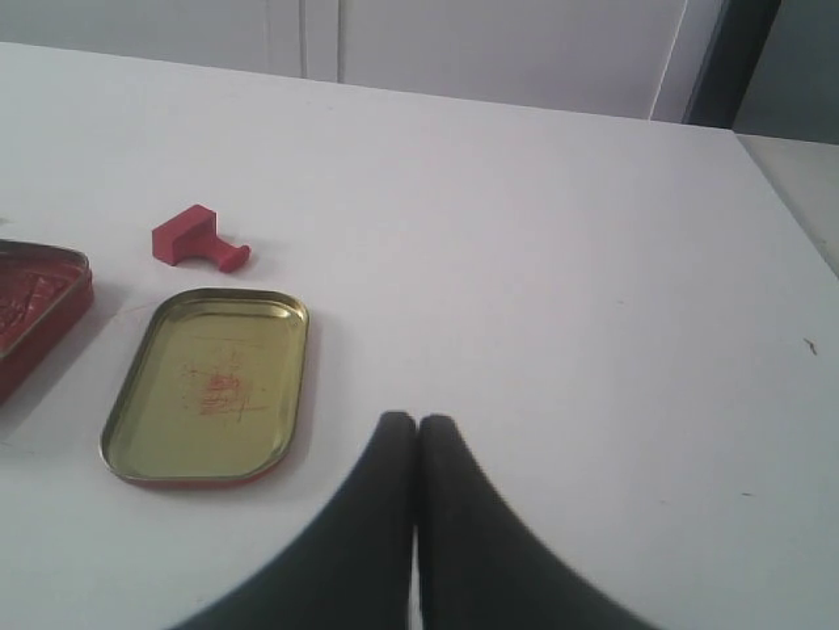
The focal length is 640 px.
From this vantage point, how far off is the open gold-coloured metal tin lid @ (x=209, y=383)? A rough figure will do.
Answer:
~35 centimeters
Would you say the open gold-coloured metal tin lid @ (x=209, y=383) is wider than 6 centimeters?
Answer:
yes
